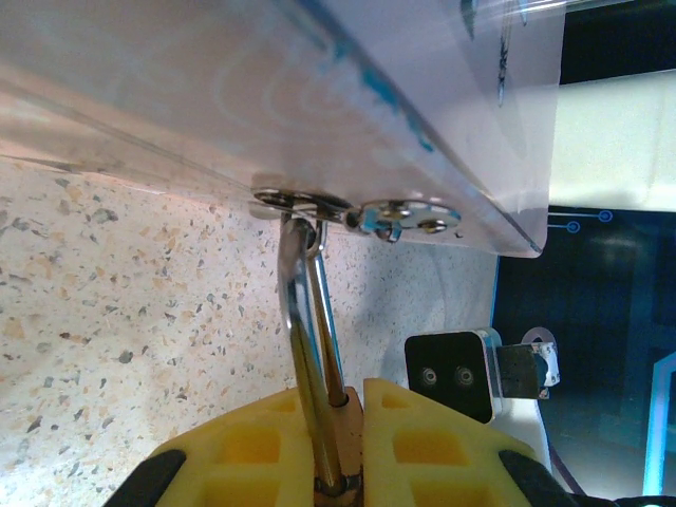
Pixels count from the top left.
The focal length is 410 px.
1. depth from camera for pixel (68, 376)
9.4 centimetres
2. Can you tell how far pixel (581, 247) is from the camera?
59.8 centimetres
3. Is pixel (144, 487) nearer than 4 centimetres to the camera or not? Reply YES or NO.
NO
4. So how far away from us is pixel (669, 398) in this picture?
52.7 centimetres
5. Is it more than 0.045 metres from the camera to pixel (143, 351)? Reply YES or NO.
YES
